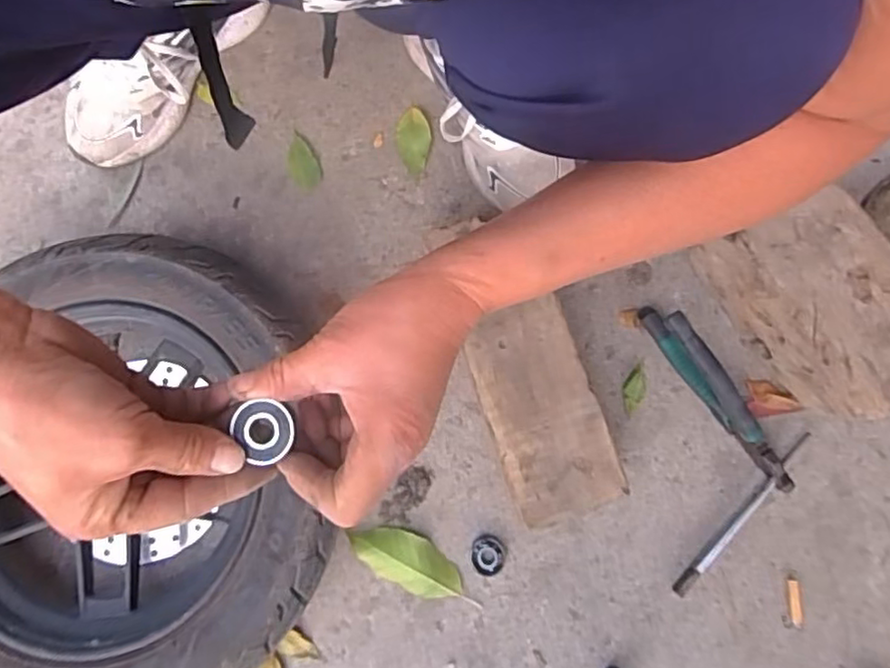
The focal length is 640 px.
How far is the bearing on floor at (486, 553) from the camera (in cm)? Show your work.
Edges: (487, 533), (487, 578)
True span across the line of sight: about 4.0 cm
Span in the image = 578 - 533 = 45 px
Depth = focal length * true span / span in the image = 640 * 4.0 / 45 = 56.9 cm
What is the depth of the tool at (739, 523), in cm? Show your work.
Edges: (810, 436), (673, 592)
True span across the line of sight: about 18.7 cm
Span in the image = sqrt((810 - 673)^2 + (592 - 436)^2) = 208 px
Depth = focal length * true span / span in the image = 640 * 18.7 / 208 = 57.5 cm
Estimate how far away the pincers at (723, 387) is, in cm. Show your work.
Edges: (648, 305), (792, 490)
True span across the line of sight: about 20.5 cm
Span in the image = sqrt((792 - 648)^2 + (490 - 305)^2) = 234 px
Depth = focal length * true span / span in the image = 640 * 20.5 / 234 = 56.1 cm
